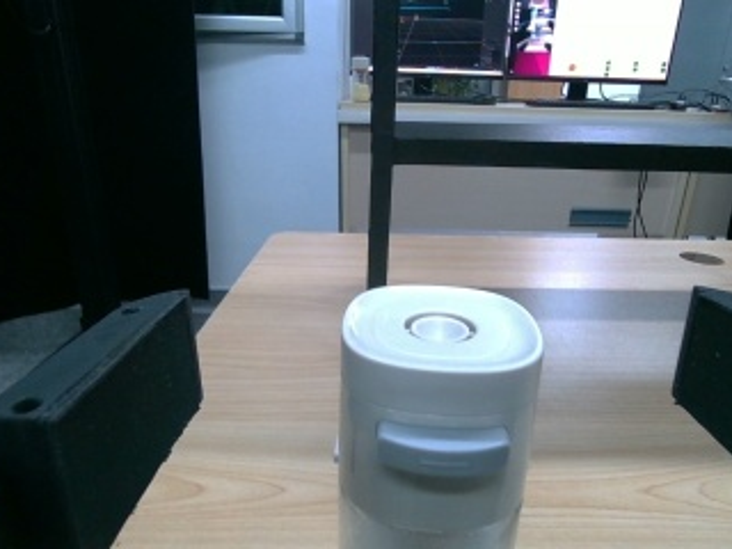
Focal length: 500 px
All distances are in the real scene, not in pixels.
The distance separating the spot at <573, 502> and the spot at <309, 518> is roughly thirteen centimetres.
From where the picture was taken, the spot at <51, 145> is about one hundred thirty-three centimetres away.
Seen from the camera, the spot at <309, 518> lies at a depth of twenty-four centimetres.
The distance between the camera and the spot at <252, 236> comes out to one hundred seventy-six centimetres.
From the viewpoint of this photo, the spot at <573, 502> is twenty-four centimetres away.
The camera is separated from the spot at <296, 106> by one hundred sixty-two centimetres.
